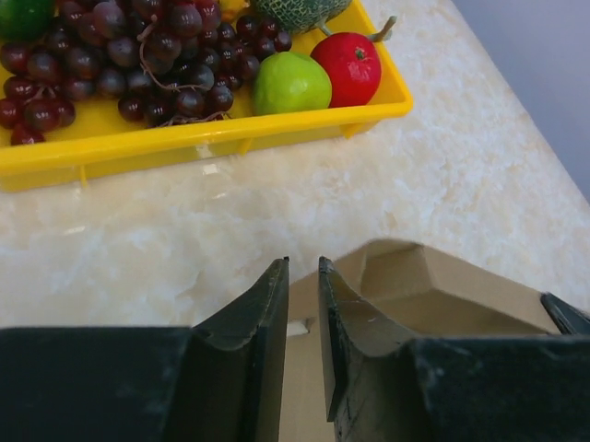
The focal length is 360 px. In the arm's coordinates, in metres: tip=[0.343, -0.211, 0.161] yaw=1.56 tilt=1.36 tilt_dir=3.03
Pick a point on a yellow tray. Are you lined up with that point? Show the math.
Yellow tray: at (101, 145)
Where the gripper would land if lowered straight down: (218, 327)
Gap right in the image ≈ -0.096 m
Gap up in the image ≈ 0.086 m
Image right, in the arm's axes = (cos(yaw), sin(yaw)) = (cos(1.56), sin(1.56)) = (0.011, 1.000)
Image up, in the arm's axes = (-sin(yaw), cos(yaw)) = (-1.000, 0.011)
Move = gap right × image right + gap up × image up = -0.096 × (0.011, 1.000) + 0.086 × (-1.000, 0.011) = (-0.087, -0.095) m
New position = tip + move = (0.343, -0.211) + (-0.087, -0.095) = (0.256, -0.306) m
Length of the move = √((-0.087)² + (-0.095)²) = 0.129 m
Lined up (within 0.02 m)? 0.129 ≥ 0.02, so no
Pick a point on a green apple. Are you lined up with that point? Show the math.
Green apple: at (291, 83)
Where the gripper would land if lowered straight down: (218, 327)
Gap right in the image ≈ 0.024 m
Gap up in the image ≈ 0.188 m
Image right, in the arm's axes = (cos(yaw), sin(yaw)) = (cos(1.56), sin(1.56)) = (0.011, 1.000)
Image up, in the arm's axes = (-sin(yaw), cos(yaw)) = (-1.000, 0.011)
Move = gap right × image right + gap up × image up = 0.024 × (0.011, 1.000) + 0.188 × (-1.000, 0.011) = (-0.188, 0.026) m
New position = tip + move = (0.343, -0.211) + (-0.188, 0.026) = (0.155, -0.185) m
Length of the move = √((-0.188)² + 0.026²) = 0.190 m
Lined up (within 0.02 m)? 0.190 ≥ 0.02, so no
